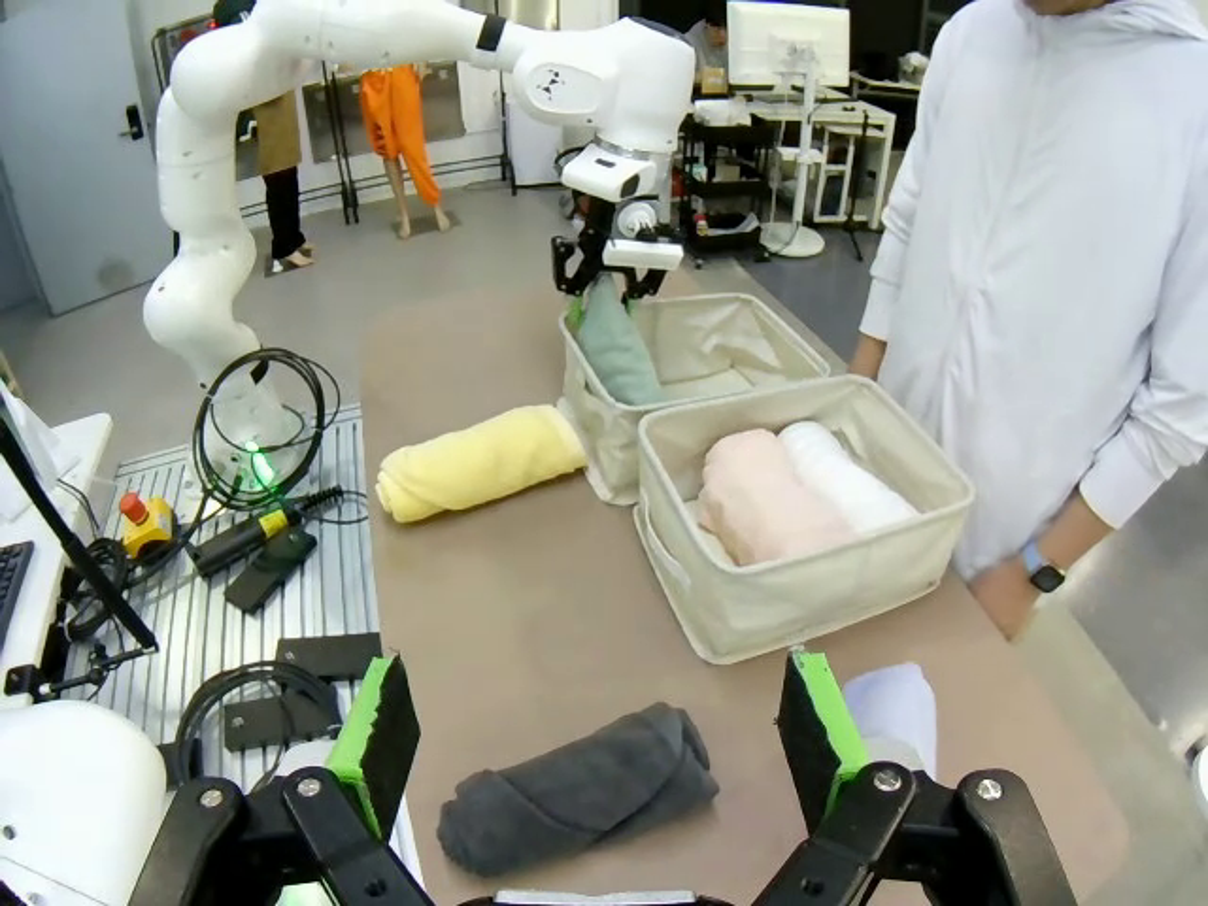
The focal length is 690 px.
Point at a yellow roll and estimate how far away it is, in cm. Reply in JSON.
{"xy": [472, 467], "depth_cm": 73.2}
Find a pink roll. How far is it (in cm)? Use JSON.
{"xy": [765, 518], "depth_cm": 64.4}
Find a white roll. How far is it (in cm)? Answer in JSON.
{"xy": [871, 504], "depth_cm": 64.7}
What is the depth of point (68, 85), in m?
2.525
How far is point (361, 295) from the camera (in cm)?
306.2
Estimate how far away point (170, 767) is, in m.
0.630
